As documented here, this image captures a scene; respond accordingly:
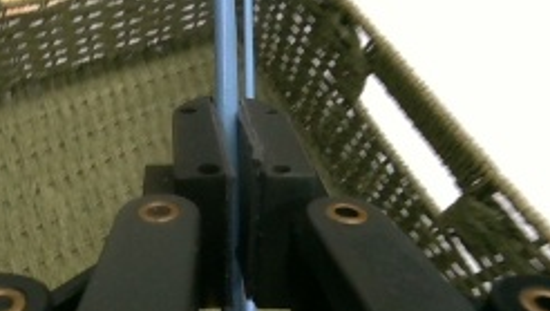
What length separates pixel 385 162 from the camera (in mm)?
288

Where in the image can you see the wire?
(231, 86)

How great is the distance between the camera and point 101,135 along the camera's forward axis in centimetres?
31.8

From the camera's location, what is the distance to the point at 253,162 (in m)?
0.093

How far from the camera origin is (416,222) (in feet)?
0.920

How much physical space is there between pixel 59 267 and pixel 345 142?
0.628ft

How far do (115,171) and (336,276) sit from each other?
0.857ft

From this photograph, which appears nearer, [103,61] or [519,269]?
[519,269]

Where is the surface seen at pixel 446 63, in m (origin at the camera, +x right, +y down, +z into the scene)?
(0.138, -0.075, 0.432)

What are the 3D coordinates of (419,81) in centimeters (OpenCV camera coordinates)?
(6.6, -3.4, 24.3)

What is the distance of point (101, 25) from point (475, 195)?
0.253 m

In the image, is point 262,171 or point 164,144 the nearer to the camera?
point 262,171

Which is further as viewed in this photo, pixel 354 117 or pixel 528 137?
pixel 528 137

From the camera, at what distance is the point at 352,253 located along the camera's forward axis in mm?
73

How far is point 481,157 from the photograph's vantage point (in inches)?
8.91

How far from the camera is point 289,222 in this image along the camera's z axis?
0.089m

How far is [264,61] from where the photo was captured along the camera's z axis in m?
0.372
